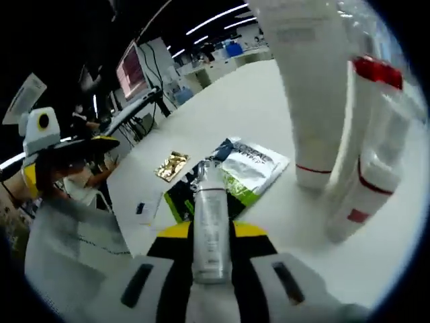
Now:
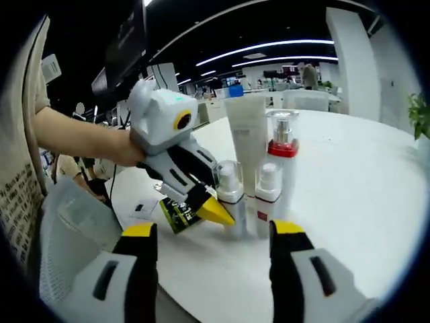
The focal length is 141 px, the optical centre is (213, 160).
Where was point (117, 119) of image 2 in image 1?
[113, 106]
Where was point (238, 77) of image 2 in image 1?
[234, 38]
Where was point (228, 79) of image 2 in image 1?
[223, 42]
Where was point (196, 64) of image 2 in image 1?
[186, 33]
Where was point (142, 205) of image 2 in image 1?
[143, 204]
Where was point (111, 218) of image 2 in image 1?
[111, 227]
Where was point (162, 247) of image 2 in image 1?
hidden
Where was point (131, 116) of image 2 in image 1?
moved
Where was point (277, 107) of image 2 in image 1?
hidden
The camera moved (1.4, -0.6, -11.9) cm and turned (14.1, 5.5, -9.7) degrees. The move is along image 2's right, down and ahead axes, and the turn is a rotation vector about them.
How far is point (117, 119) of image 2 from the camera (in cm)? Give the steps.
Same point in image 1: (113, 106)
Lens distortion: too large to triangulate
Depth ≈ 128.5 cm
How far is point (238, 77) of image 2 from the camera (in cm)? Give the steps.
Same point in image 1: (234, 38)
Lens distortion: too large to triangulate
Depth ≈ 488.5 cm
